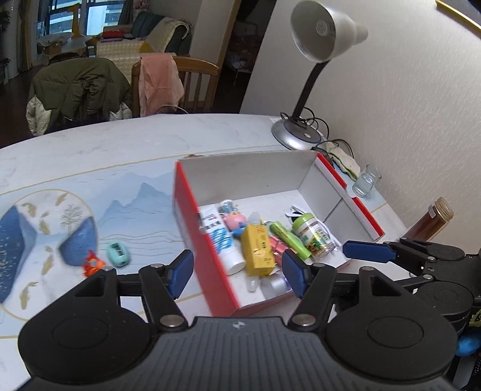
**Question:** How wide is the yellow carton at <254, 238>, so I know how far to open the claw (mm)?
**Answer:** 41

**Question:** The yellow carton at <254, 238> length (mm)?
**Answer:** 76

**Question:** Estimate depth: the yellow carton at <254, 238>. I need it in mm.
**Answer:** 322

